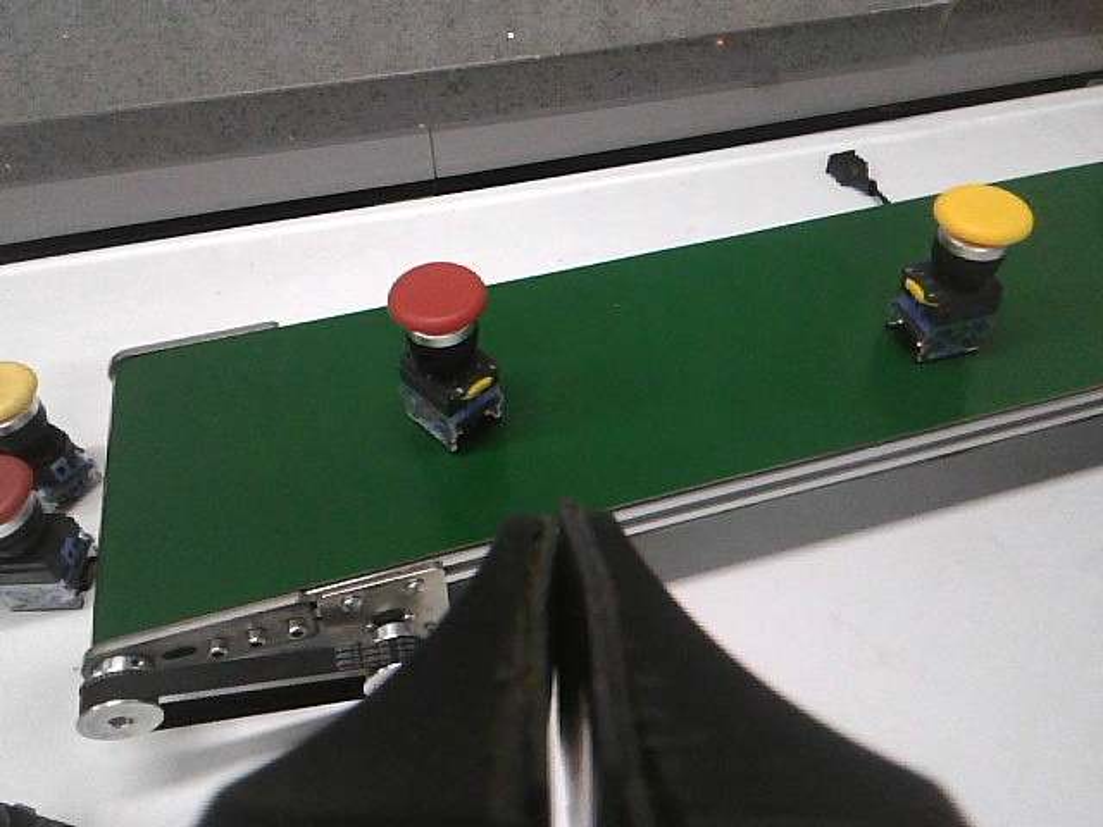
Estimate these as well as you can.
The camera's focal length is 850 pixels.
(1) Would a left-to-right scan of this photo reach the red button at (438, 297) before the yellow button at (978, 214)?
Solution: yes
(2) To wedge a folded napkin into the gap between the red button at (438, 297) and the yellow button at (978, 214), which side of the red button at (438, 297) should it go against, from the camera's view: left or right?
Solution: right
